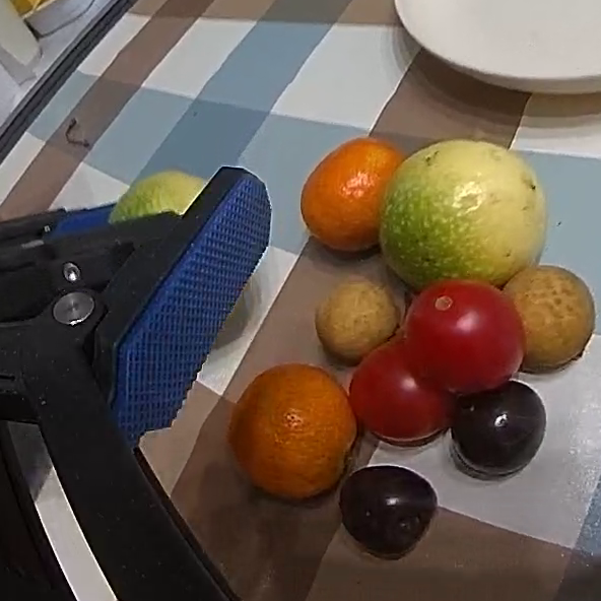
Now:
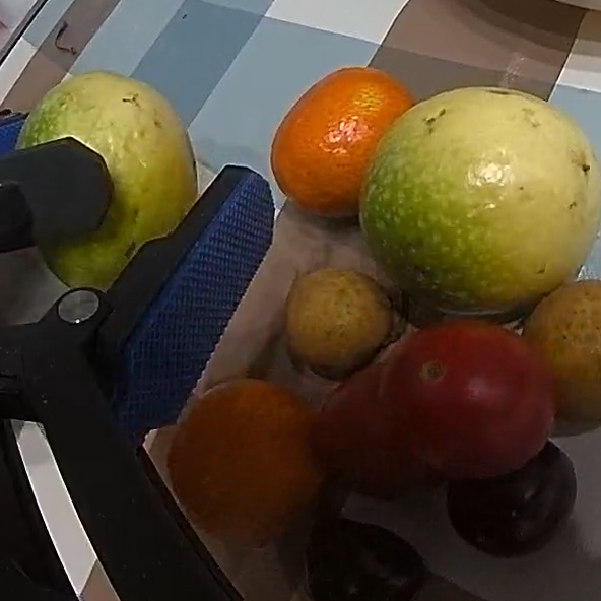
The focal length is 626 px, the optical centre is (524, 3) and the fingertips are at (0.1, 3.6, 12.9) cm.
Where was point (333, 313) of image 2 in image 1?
[357, 308]
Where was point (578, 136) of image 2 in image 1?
[526, 168]
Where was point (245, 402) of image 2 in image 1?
[292, 377]
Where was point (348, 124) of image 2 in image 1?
[363, 173]
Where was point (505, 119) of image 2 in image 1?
[478, 154]
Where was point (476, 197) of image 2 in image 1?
[463, 203]
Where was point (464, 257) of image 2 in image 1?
[456, 244]
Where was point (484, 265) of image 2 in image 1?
[470, 249]
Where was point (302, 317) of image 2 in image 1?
[333, 314]
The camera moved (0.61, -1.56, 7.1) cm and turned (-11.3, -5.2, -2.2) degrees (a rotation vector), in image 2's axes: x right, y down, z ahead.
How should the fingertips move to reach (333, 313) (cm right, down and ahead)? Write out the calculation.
Same point in image 1: (357, 308)
Lens distortion: large, but it has little effect on this depth
With the camera's turn undone = (357, 308) rotated by (11.3, 5.2, 2.2) degrees = (418, 158)
Disparity in y = 158 - 313 = -155 px
Pixels from centre = 158 - 3 = 155 px
Depth = (focal length * move down - pixels from centre * move ahead) / disparity = (626 * (-1.56) - 155 * 7.1) / (-155) = (-976.56 - 1100.5) / (-155) = -2077.06 / (-155) = 13.4 cm
Right of the camera: about -4.7 cm
Down from the camera: about 7.5 cm
From the fingertips = (right, down, depth) - fingertips = (-4.7, 7.5, 13.4) - (0.1, 3.6, 12.9) = (-4.8, 3.9, 0.5) cm
Between the fingers? no
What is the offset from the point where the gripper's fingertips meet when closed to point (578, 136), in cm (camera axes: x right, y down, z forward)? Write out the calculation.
Same point in image 1: (526, 168)
Lens distortion: small
With the camera's turn undone = (526, 168) rotated by (11.3, 5.2, 2.2) degrees = (578, 42)
Disparity in y = 42 - 136 = -94 px
Pixels from centre = 42 - 3 = 39 px
Depth = (focal length * move down - pixels from centre * move ahead) / disparity = (626 * (-1.56) - 39 * 7.1) / (-94) = (-976.56 - 276.9) / (-94) = -1253.46 / (-94) = 13.3 cm
Right of the camera = (x - centre x) * depth / focal length = (578 - 524) * 13.3 / 626 = 1.1 cm
Down from the camera = (y - centre y) * depth / focal length = (136 - 3) * 13.3 / 626 = 2.8 cm
From the fingertips = (right, down, depth) - fingertips = (1.1, 2.8, 13.3) - (0.1, 3.6, 12.9) = (1.0, -0.8, 0.4) cm
Between the fingers? maybe
